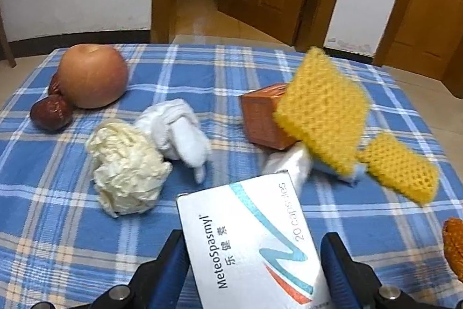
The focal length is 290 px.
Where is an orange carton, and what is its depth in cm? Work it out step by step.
Location: (262, 120)
Endpoints: (262, 88), (272, 149)
Size in the image = √((272 − 262)² + (149 − 88)²) = 62 px
Physical size ≈ 5.1 cm
Depth = focal length × physical size / size in the image = 290 × 5.1 / 62 = 23.9 cm
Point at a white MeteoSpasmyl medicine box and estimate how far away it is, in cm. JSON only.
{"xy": [262, 284], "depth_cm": 10.1}
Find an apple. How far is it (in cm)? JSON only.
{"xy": [92, 76], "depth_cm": 22.7}
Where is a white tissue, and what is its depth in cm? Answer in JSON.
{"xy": [178, 130], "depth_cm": 19.7}
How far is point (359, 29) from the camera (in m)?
1.484
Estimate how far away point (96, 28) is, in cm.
131.6
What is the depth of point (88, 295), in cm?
14.5
